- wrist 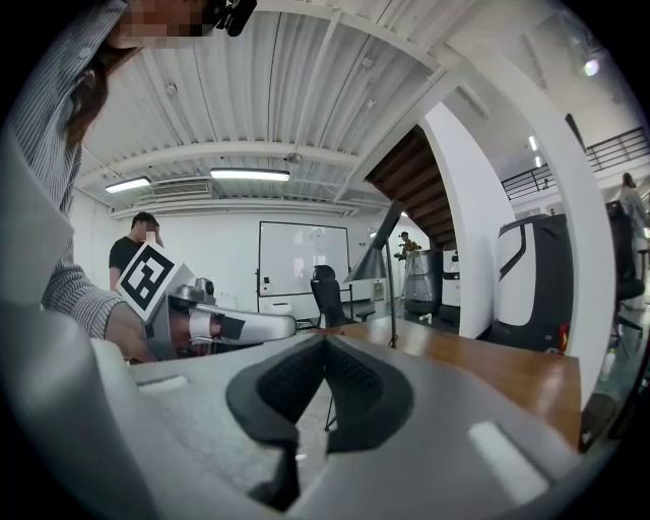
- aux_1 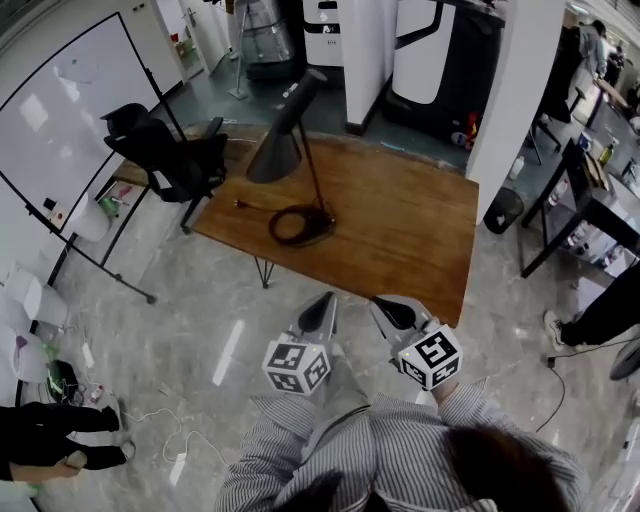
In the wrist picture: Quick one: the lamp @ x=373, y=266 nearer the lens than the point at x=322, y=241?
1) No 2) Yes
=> 2)
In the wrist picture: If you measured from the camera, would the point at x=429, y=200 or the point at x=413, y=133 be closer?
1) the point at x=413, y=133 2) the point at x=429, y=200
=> 1)
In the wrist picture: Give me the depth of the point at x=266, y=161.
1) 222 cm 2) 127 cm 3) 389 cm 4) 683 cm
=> 1)
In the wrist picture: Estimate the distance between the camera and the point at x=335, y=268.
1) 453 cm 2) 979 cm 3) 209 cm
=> 3)
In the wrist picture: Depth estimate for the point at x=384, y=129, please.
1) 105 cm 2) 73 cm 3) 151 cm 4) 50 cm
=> 3)
